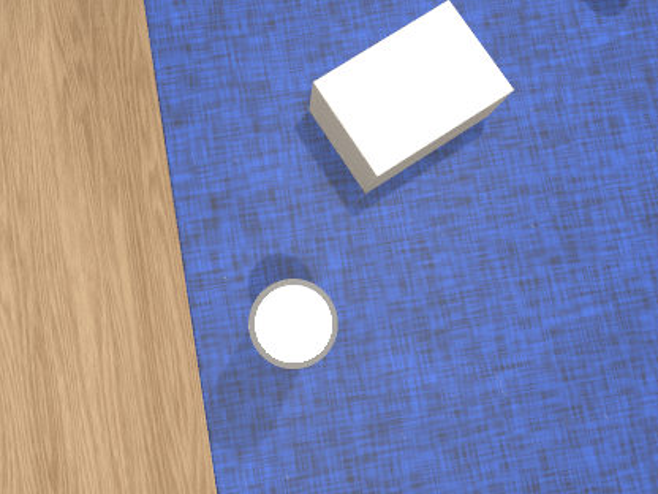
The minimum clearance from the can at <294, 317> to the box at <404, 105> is 10.7 cm.
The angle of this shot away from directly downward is 11 deg.
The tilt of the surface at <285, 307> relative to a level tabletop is 0 deg.
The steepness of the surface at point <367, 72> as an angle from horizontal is 0 deg.
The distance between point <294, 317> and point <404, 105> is 21.0 cm.
